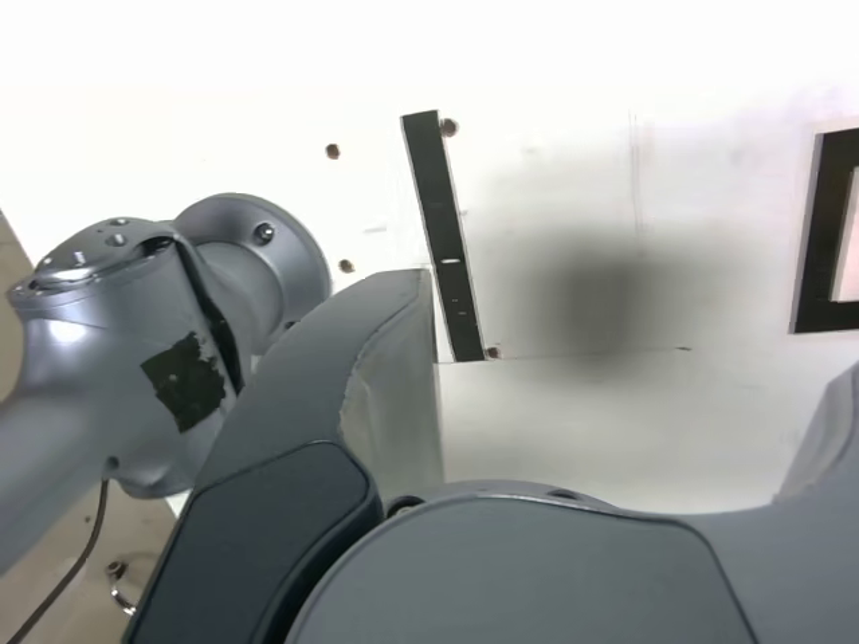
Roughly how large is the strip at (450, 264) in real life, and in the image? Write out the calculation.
True size ≈ 14.9 cm
Opposite edges: (420, 113), (470, 362)
Size in the image = √((470 − 420)² + (362 − 113)²) = 254 px
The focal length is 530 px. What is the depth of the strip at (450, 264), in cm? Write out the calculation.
Distance = focal length × true size ÷ size in the image = 530 × 14.9 ÷ 254 = 31.1 cm
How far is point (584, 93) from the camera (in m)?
0.247
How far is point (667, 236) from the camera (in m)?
0.272
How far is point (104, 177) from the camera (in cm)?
31.5
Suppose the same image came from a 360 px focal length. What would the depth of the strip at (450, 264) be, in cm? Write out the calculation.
Distance = focal length × true size ÷ size in the image = 360 × 14.9 ÷ 254 = 21.1 cm
